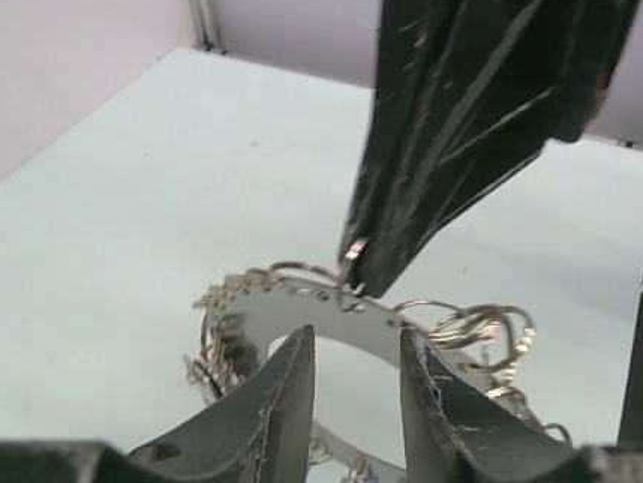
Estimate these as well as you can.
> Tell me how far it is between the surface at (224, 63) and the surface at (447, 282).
531 millimetres
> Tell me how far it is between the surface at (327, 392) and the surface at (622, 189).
425 millimetres
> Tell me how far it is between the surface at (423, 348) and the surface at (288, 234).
512 millimetres
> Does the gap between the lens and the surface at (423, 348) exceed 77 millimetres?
Yes
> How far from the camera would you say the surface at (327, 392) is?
487 millimetres
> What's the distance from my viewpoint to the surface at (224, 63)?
906 millimetres
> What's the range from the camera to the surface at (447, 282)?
566 millimetres
